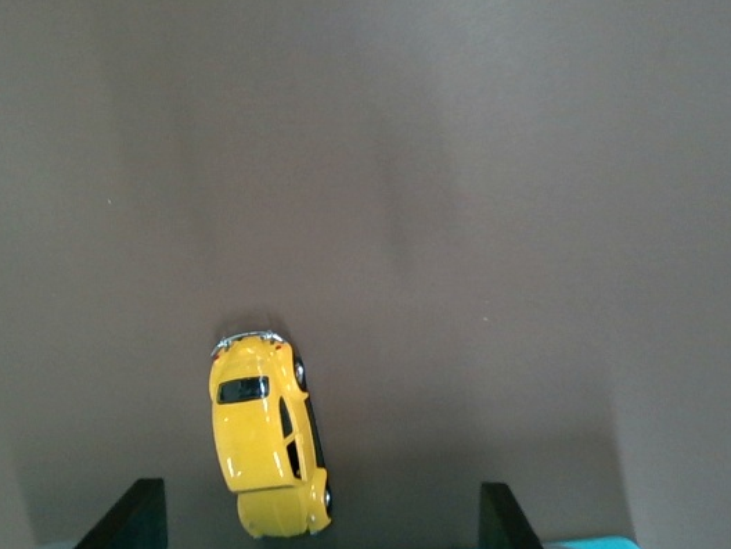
How far does pixel (443, 456) lie from the point of view of this shot? I need it in meters. Roughly is fine.
=> 0.27 meters
Estimate how far from the lens pixel (608, 512) is. I need it in meters. Roughly is fine.
=> 0.26 meters
Please tell me the depth of pixel (536, 491) as seen from the camera. I need it in meters. Roughly is fine.
=> 0.27 meters
the depth at pixel (98, 233)? I need it in meters. Roughly is fine.
=> 0.28 meters
How far is it from pixel (443, 456) over to pixel (280, 54)? I need it in meters. Roughly is fine.
=> 0.22 meters
Let me know the depth of pixel (596, 402). I need it in meters. Roughly is fine.
=> 0.26 meters
